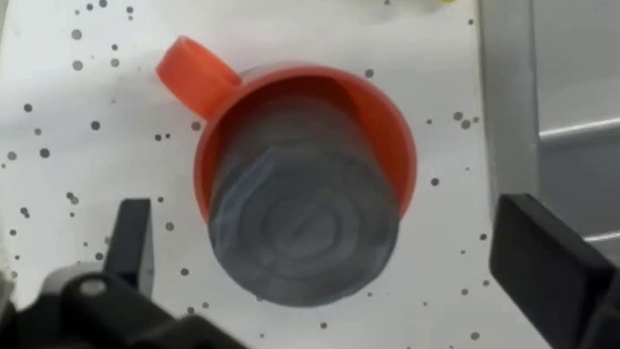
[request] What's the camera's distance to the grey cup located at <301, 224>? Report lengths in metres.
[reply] From the lens, the grey cup located at <301, 224> is about 0.146 metres away.
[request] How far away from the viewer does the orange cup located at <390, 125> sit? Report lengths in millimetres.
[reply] Seen from the camera, the orange cup located at <390, 125> lies at a depth of 173 millimetres.
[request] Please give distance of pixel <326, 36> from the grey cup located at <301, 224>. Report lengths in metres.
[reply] The distance of pixel <326, 36> from the grey cup located at <301, 224> is about 0.079 metres.
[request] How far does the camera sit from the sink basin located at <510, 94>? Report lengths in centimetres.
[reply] In camera coordinates, the sink basin located at <510, 94> has a depth of 21.4 centimetres.
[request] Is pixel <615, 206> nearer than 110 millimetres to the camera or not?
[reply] No
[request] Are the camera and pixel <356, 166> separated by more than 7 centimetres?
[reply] Yes
